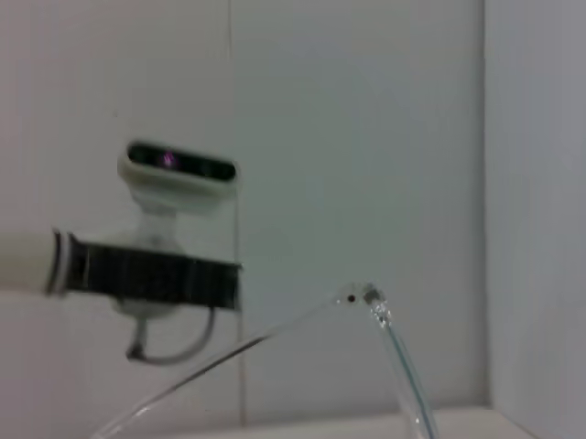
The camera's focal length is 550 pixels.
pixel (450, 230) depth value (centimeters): 85.4
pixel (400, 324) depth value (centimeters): 85.6
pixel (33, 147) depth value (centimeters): 73.5
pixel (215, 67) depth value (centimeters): 76.4
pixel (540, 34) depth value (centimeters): 69.1
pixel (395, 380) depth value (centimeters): 86.4
